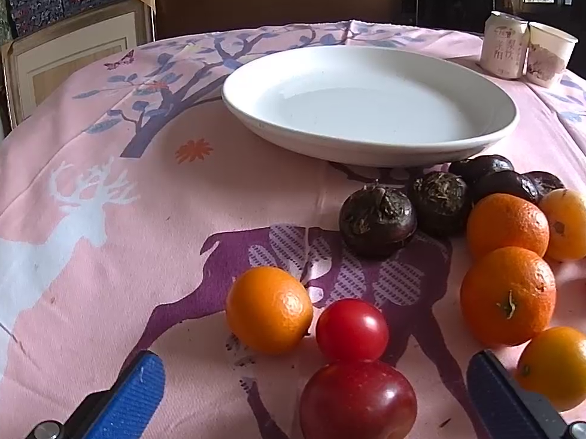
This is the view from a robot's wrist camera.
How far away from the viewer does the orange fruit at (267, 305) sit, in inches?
5.5 inches
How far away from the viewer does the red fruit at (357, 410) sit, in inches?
4.1 inches
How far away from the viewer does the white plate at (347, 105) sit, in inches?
12.4 inches
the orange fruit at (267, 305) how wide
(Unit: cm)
3.5 centimetres
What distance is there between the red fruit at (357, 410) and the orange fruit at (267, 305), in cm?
5.4 centimetres
